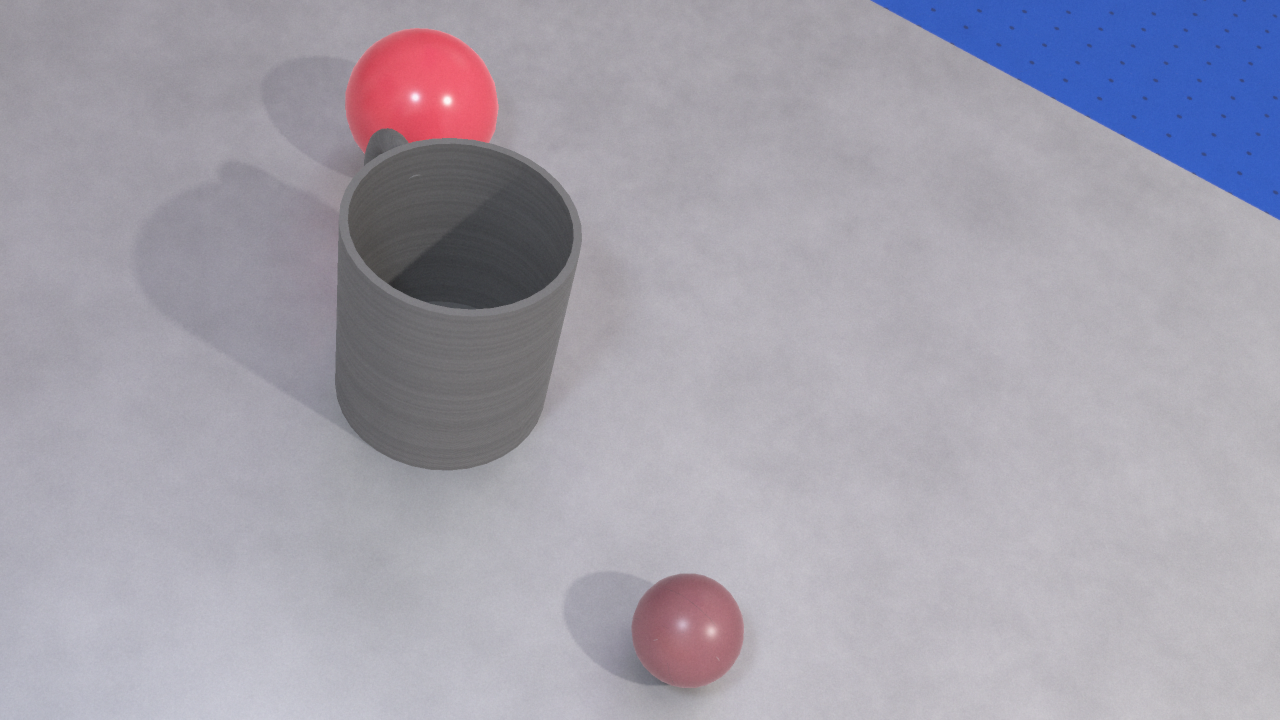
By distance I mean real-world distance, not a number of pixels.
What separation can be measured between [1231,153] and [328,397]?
179.8cm

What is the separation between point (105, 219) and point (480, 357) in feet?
0.67

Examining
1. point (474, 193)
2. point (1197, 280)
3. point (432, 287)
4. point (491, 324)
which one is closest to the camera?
point (491, 324)

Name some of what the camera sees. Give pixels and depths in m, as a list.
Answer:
- mug [450,256]: 0.531 m

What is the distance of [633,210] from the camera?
614 mm

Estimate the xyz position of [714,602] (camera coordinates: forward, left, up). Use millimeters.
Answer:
(451, -26, -83)

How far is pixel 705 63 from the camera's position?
0.69 meters

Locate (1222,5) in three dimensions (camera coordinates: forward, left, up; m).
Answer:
(2.219, -0.985, 0.600)

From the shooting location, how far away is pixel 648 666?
1.491ft

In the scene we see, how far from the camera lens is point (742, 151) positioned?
65.4 cm

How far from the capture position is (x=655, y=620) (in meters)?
0.45

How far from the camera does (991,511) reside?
1.795ft

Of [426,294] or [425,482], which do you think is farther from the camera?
[426,294]

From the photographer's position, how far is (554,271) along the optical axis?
0.50m

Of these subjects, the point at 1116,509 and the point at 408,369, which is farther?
the point at 1116,509

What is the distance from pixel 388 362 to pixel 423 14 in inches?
10.80

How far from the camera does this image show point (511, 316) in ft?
1.45

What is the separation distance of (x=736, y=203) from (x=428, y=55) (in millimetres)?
165
